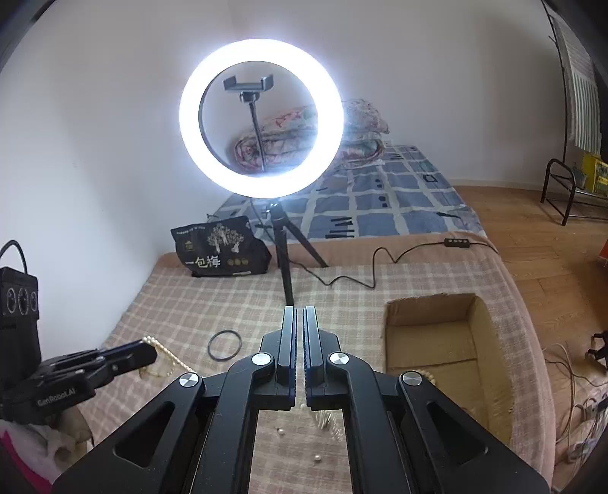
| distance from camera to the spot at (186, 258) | 56 cm |
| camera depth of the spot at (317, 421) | 26 cm |
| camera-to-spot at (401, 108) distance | 117 cm |
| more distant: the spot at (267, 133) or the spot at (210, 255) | The spot at (267, 133) |
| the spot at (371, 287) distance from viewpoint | 44 cm |
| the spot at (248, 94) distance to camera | 26 cm |
